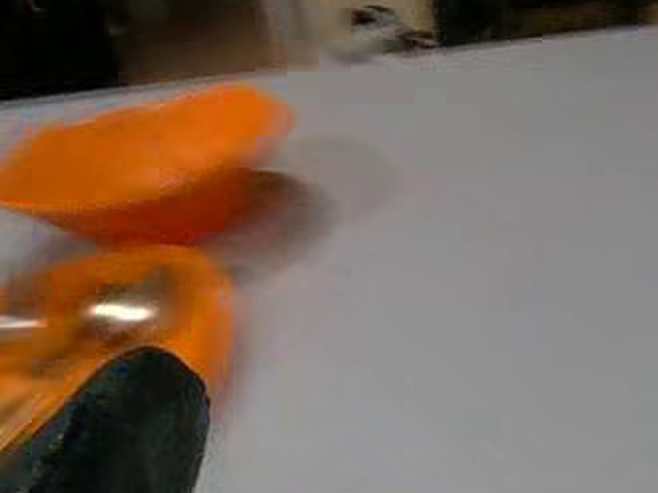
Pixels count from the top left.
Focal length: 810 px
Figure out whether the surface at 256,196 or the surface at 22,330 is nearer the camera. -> surface at 22,330
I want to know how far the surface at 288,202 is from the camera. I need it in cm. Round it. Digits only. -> 53
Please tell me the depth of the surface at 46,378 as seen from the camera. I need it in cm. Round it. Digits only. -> 38
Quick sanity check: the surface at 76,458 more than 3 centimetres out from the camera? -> Yes
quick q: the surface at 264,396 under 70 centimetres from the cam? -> Yes
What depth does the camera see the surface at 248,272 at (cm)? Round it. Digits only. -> 46
